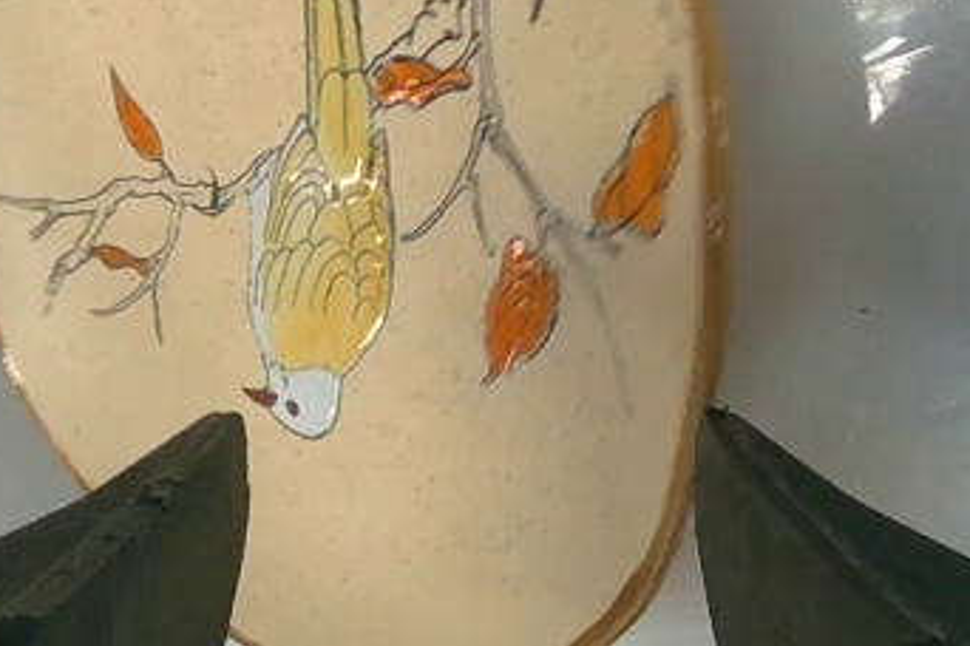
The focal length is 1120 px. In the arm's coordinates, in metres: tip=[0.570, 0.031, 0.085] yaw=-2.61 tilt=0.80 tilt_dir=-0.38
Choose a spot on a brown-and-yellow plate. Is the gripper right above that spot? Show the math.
Brown-and-yellow plate: at (324, 69)
Going straight down, the gripper lands at: (618, 351)
Error right in the picture ≈ -0.064 m
Error up in the picture ≈ 0.043 m
Picture right, in the arm's axes = (cos(yaw), sin(yaw)) = (cos(-2.61), sin(-2.61)) = (-0.862, -0.507)
Picture up, in the arm's axes = (-sin(yaw), cos(yaw)) = (0.507, -0.862)
Move = error right * picture right + error up * picture up = -0.064 * (-0.862, -0.507) + 0.043 * (0.507, -0.862) = (0.077, -0.005) m
Goal = tip + move = (0.570, 0.031) + (0.077, -0.005) = (0.647, 0.026) m
Distance to move = sqrt(0.077^2 + (-0.005)^2) = 0.077 m
Lined up (within 0.02 m)? 0.077 >= 0.02, so no
